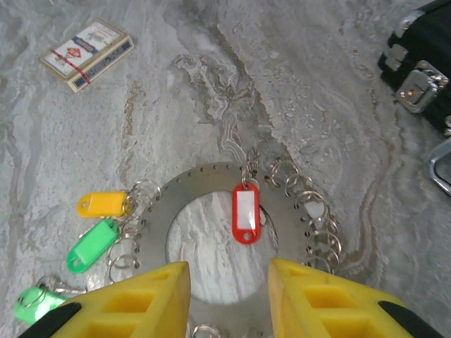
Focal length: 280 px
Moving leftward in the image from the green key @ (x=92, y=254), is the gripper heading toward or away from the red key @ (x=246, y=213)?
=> away from
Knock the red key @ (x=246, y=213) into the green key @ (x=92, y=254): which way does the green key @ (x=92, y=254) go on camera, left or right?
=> left
